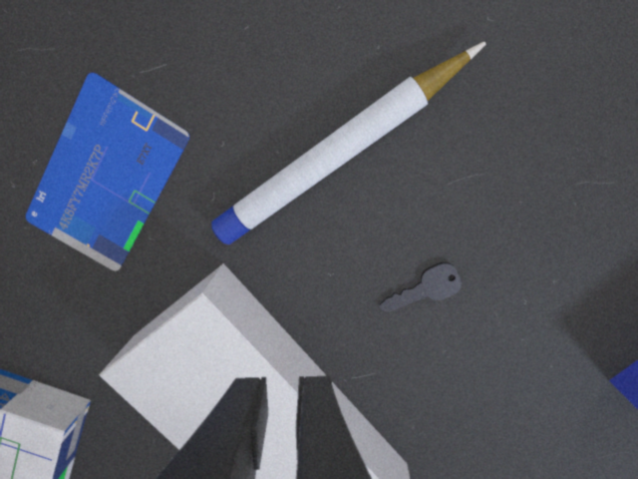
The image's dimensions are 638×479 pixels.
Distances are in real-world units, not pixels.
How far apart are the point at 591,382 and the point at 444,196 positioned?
0.457 feet

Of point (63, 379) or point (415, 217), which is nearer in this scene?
point (415, 217)

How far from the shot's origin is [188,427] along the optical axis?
0.683ft

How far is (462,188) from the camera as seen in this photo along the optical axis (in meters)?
0.209

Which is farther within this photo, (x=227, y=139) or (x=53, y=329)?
(x=53, y=329)

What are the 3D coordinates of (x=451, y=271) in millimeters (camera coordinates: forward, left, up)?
(218, -68, -17)

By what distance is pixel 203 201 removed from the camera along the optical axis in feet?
0.706

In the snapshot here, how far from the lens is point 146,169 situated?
21.1cm

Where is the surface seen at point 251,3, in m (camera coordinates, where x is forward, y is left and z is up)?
(0.188, 0.030, 0.105)

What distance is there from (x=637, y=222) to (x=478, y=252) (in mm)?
78

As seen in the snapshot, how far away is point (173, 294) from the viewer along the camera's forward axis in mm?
231

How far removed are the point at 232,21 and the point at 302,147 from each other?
0.063 m

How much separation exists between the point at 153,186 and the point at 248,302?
7.6 cm

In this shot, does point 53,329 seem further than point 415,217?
Yes

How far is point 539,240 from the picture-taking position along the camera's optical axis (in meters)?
0.215

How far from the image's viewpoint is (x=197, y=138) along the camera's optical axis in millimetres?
206

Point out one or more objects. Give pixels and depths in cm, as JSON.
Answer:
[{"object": "card", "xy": [106, 173], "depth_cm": 21.2}, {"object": "box", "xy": [223, 351], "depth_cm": 19.5}, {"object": "marker", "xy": [337, 149], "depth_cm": 19.1}, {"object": "key", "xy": [427, 286], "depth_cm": 22.1}]

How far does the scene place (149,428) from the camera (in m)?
0.257
